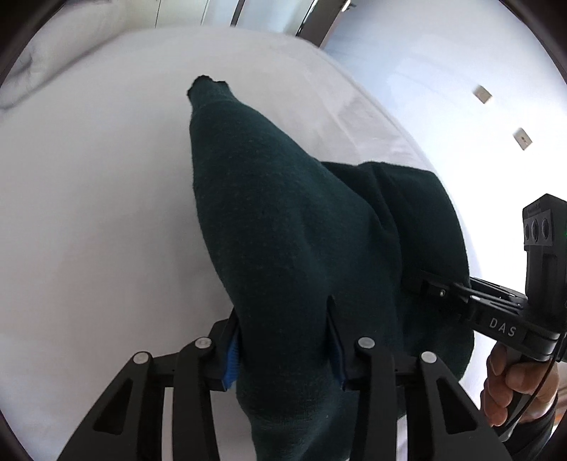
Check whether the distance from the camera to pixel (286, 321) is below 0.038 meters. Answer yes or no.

No

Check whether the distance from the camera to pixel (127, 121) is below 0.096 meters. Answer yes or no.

No

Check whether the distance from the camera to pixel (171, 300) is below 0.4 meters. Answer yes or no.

Yes

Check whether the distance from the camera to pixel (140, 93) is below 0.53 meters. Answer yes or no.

Yes

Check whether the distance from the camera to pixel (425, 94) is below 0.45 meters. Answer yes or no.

No

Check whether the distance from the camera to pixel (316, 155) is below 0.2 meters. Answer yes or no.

No

